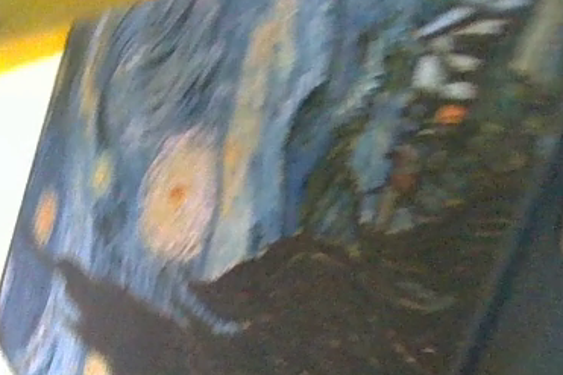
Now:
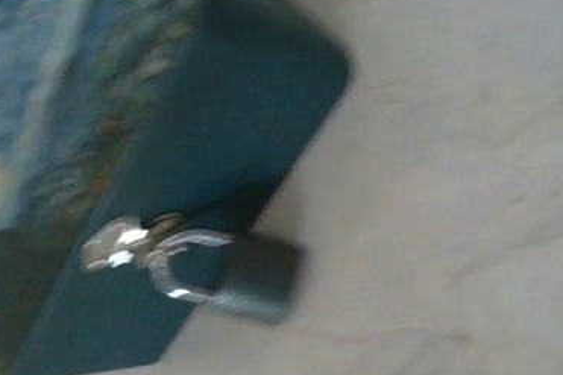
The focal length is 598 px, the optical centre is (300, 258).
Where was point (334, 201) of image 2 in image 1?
out of view
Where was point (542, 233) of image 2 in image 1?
out of view
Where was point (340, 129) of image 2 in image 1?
out of view
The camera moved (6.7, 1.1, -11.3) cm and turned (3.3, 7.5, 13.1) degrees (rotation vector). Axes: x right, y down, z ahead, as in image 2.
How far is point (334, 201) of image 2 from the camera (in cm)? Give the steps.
In image 1: out of view, so can't triangulate
Depth ≈ 21.6 cm
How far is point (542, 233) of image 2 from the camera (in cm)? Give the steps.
In image 1: out of view, so can't triangulate
Depth ≈ 17.0 cm
